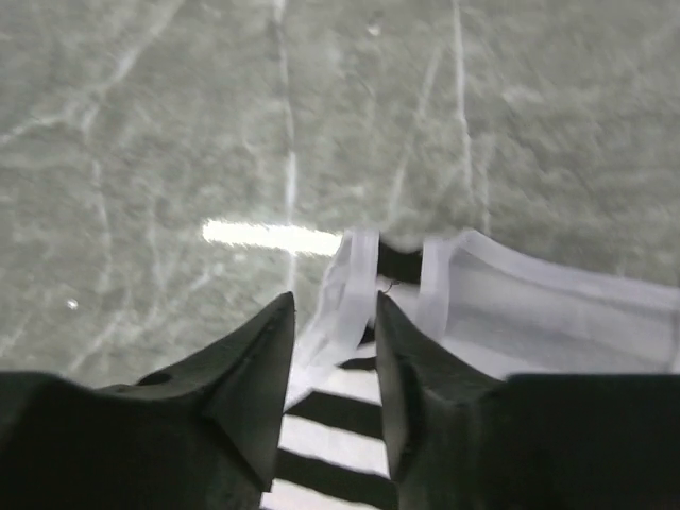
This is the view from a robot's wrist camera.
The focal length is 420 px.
For this photo, is the spot at column 480, row 346 or the spot at column 210, row 357 closer to the camera?
The spot at column 210, row 357.

Depth of the spot at column 176, row 219 from the viewer (cm)?
25.4 cm.

Work out how far the spot at column 400, row 27 is from the camera's viewpoint. Measure in cm.
23.1 cm.

How much distance lies between the spot at column 176, row 219 and the spot at column 480, row 346, point to point (cm)?
19.2 cm.

